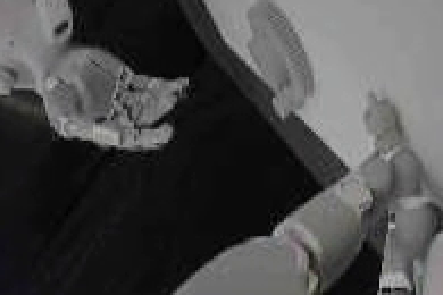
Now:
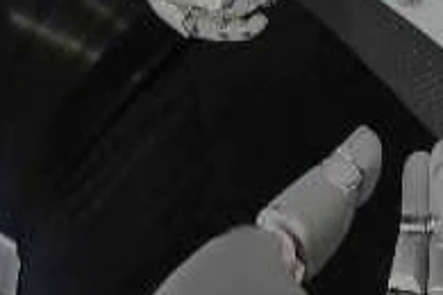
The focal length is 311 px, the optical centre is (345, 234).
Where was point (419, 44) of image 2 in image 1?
[321, 142]
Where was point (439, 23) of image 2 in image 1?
[328, 128]
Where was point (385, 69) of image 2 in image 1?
[306, 155]
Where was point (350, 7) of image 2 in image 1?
[264, 91]
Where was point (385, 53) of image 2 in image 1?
[301, 140]
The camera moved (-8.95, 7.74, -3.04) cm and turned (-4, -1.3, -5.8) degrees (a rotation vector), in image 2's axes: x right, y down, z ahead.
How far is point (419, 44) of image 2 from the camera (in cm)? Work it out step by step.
In image 1: (321, 142)
Lens distortion: too large to triangulate
Depth by eye ≈ 31.3 cm
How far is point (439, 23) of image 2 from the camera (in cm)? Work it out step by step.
In image 1: (328, 128)
Lens distortion: too large to triangulate
Depth by eye ≈ 26.0 cm
